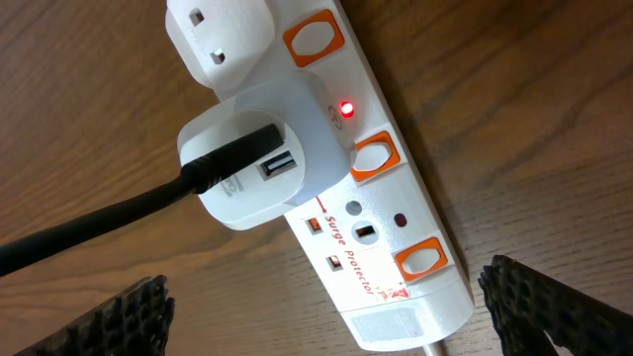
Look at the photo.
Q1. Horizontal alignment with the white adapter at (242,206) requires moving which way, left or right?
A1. Left.

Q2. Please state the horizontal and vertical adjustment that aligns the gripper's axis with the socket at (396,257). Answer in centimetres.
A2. Move 3.8 cm to the right and 2.6 cm down.

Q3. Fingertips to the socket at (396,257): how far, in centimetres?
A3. Looks like 6.7 cm.

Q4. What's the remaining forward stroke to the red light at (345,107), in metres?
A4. The red light at (345,107): 0.062 m.

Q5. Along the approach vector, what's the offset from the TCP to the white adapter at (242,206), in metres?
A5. Roughly 0.038 m ahead of the tips.

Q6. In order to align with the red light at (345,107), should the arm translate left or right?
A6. Right.

